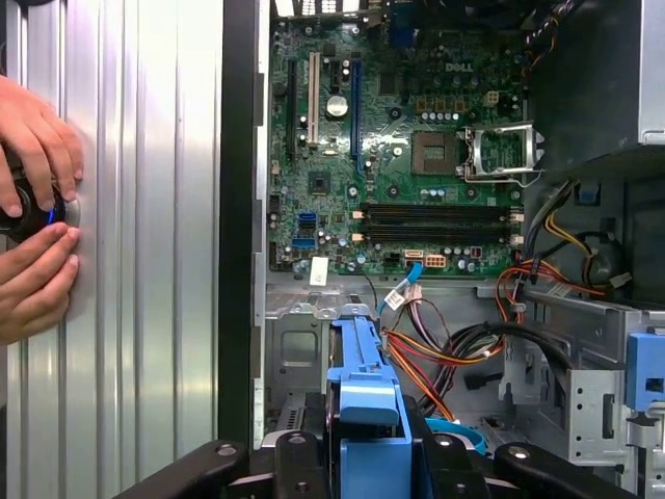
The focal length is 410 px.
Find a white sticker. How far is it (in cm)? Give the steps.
Position in the image: (319, 262)
Edges: (318, 257), (318, 285)
Size in pixels = 285 - 257 = 28 px
True size ≈ 2.4 cm
Distance = focal length × true size / size in pixels = 410 × 2.4 / 28 = 35.1 cm
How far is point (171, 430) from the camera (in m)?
0.418
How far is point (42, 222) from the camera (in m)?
0.381
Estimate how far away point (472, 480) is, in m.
0.092
